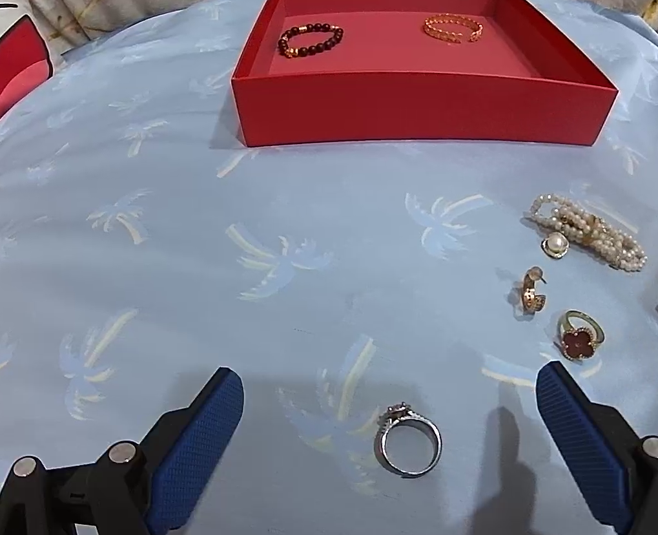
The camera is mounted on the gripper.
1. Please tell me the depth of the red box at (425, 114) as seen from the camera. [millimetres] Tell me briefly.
About 213 millimetres.
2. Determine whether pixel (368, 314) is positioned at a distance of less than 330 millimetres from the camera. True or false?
true
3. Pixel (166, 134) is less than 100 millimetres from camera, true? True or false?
false
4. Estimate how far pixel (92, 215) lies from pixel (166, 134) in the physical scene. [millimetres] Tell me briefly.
Roughly 83 millimetres.
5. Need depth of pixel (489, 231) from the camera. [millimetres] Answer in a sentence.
I'd say 177 millimetres.
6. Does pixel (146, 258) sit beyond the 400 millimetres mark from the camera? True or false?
false
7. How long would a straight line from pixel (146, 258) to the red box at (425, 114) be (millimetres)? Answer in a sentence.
It's about 170 millimetres.
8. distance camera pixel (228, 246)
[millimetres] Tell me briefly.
Depth: 180 millimetres.
